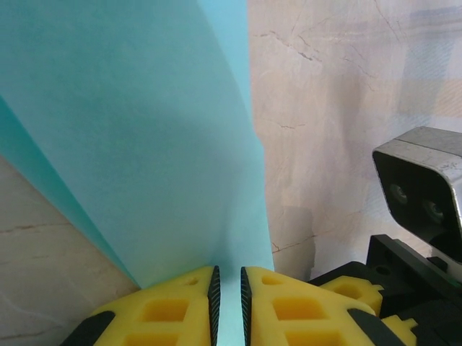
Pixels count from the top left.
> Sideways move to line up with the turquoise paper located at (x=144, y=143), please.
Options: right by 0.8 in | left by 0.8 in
left by 0.8 in
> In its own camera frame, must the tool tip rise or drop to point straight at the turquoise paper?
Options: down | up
up
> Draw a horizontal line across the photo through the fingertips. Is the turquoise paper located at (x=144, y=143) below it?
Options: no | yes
no
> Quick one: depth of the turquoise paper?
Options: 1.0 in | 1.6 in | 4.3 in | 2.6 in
2.6 in
